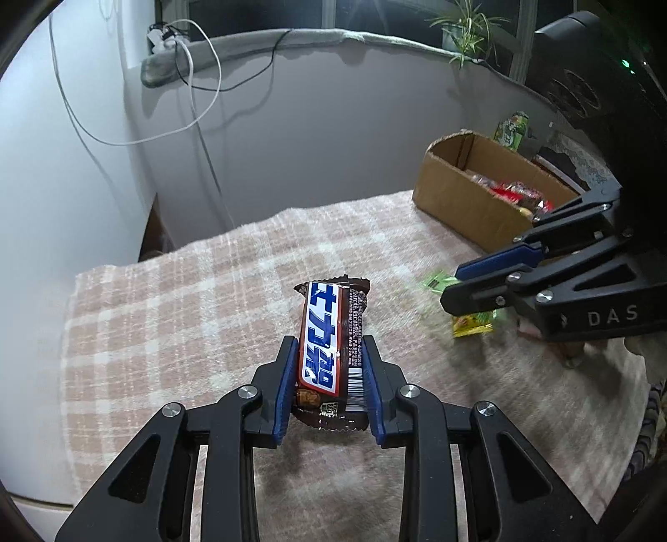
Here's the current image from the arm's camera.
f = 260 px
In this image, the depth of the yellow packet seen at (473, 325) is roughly 0.150 meters.
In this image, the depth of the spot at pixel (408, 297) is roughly 0.176 meters.
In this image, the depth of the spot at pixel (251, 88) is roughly 0.410 meters.
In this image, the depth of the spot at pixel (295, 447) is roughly 0.113 meters.
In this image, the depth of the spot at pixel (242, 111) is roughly 0.443 meters.
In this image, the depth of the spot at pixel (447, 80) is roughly 0.503 meters.
